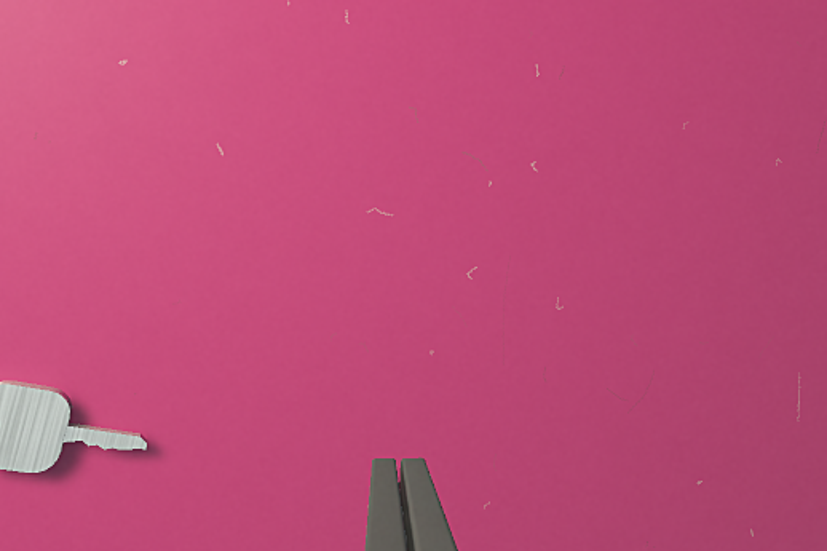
jaw tips to the key seen at (32, 428) forward along the tool axis: 63 mm
lateral correction for the key seen at (32, 428): left
remaining gripper advance to the spot at (216, 224): 105 mm
L/R of the spot at (216, 224) w.r.t. gripper: left
